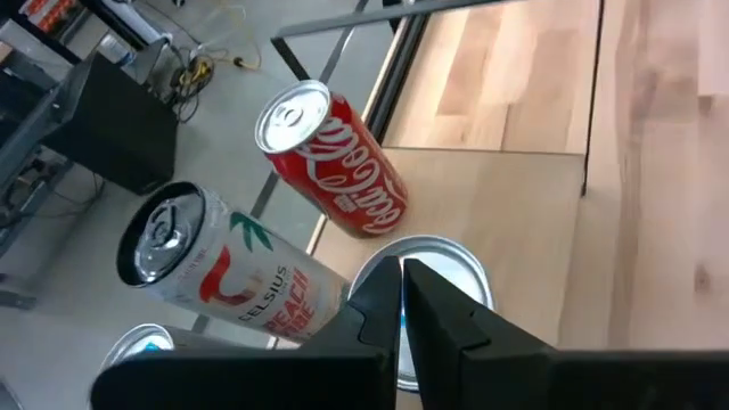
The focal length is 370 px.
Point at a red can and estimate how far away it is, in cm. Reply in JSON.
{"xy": [314, 140], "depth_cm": 20.8}
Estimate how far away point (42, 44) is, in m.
2.40
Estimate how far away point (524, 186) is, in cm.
26.8
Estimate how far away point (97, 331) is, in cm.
173.9
